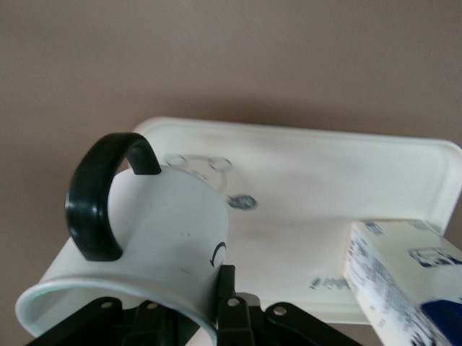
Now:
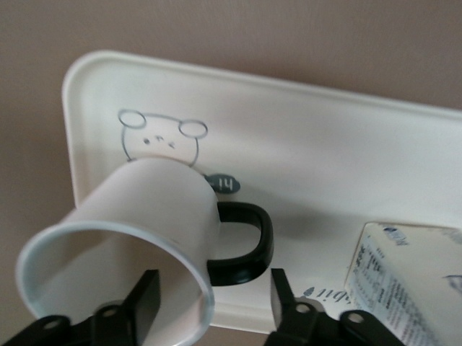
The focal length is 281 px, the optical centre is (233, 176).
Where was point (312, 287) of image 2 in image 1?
[317, 278]
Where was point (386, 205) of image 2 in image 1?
[365, 207]
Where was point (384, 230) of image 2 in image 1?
[365, 225]
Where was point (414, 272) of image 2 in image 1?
[388, 252]
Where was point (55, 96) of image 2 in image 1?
hidden
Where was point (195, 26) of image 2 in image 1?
[220, 96]
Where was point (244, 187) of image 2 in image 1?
[260, 203]
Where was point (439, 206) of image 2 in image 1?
[403, 204]
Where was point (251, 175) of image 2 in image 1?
[264, 194]
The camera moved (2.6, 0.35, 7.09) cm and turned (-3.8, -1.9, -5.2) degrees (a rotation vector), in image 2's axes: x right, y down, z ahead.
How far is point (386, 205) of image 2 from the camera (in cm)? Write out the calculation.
Match in image 1: (365, 207)
Lens distortion: small
Corrected for the turn = (365, 207) rotated by (3.8, 1.9, 5.2) degrees = (373, 201)
Disparity in x = 373 - 386 = -13 px
Pixels from centre = 373 - 233 = 140 px
Depth = (focal length * move right - pixels from centre * move ahead) / disparity = (281 * 2.6 - 140 * 7.09) / (-13) = (730.6 - 992.6) / (-13) = -262 / (-13) = 20.2 cm
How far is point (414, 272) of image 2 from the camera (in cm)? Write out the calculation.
Match in image 1: (388, 252)
Lens distortion: small
Corrected for the turn = (388, 252) rotated by (3.8, 1.9, 5.2) degrees = (391, 248)
Disparity in y = 248 - 272 = -24 px
Pixels from centre = 248 - 176 = 72 px
Depth = (focal length * move down - pixels from centre * move ahead) / disparity = (281 * 0.35 - 72 * 7.09) / (-24) = (98.35 - 510.48) / (-24) = -412.13 / (-24) = 17.2 cm
